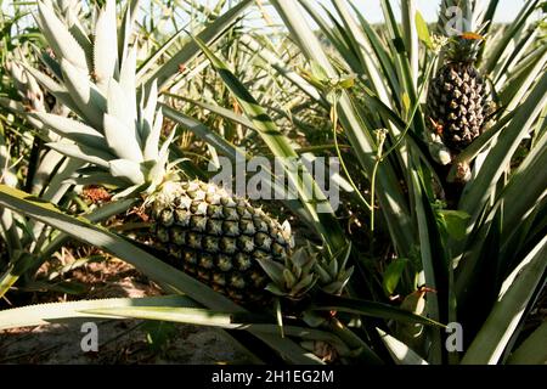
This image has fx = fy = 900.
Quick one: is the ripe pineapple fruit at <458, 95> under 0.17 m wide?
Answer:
Yes.
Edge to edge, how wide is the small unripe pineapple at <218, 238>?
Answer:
It measures about 0.11 m.
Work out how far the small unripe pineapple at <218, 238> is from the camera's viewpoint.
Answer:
I'd say 1.08 m.
